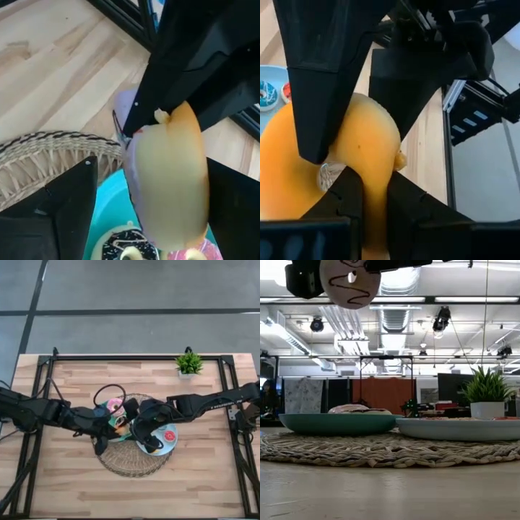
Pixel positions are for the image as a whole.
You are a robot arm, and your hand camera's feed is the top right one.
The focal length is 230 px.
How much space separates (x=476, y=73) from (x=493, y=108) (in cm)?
58.8

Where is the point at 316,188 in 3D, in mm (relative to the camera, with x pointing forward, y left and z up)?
(108, 35, -28)

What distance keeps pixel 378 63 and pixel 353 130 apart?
0.08 meters

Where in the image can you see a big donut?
[334,162]

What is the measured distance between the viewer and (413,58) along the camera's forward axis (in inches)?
5.74

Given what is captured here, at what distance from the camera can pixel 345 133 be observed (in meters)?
0.09

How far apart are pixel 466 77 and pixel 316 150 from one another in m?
0.10

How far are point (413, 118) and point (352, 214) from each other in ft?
0.29

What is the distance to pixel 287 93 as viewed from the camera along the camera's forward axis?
33.0cm

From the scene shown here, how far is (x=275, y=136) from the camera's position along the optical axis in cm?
9.9

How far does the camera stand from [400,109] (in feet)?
0.47

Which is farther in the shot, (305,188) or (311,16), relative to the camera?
(305,188)

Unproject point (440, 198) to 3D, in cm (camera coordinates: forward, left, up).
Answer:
(44.6, -8.9, -12.5)

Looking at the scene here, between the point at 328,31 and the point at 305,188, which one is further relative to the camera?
the point at 305,188

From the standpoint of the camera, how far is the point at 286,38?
0.258ft

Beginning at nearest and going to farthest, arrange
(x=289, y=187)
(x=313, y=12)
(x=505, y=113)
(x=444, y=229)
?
1. (x=444, y=229)
2. (x=313, y=12)
3. (x=289, y=187)
4. (x=505, y=113)

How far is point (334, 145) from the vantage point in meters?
0.10

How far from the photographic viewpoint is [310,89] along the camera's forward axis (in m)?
0.09
